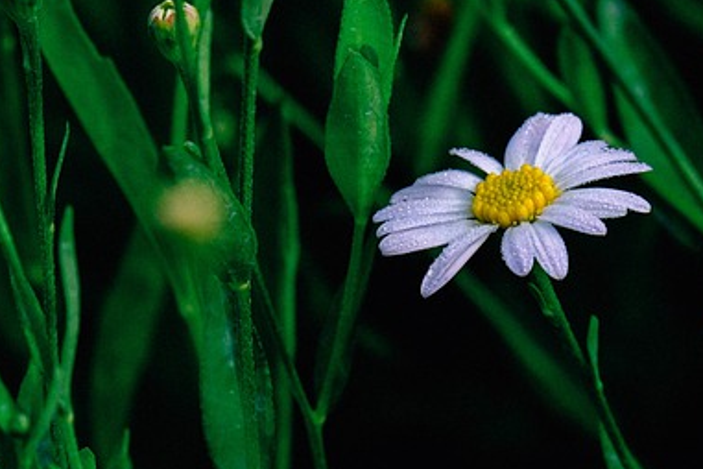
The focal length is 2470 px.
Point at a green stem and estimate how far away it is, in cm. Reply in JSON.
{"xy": [679, 163], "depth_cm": 29.7}
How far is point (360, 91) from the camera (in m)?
0.249
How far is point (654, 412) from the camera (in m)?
0.345
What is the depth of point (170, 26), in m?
0.253
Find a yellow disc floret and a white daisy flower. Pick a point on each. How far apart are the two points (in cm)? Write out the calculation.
Yellow disc floret: at (513, 196), depth ≈ 26.4 cm
White daisy flower: at (513, 200), depth ≈ 26.3 cm
Difference across the image ≈ 0.0 cm
Depth difference = 26.4 − 26.3 = 0.1 cm
Total distance = √(difference across the image² + depth difference²) = √(0.0² + 0.1²) = 0.1 cm
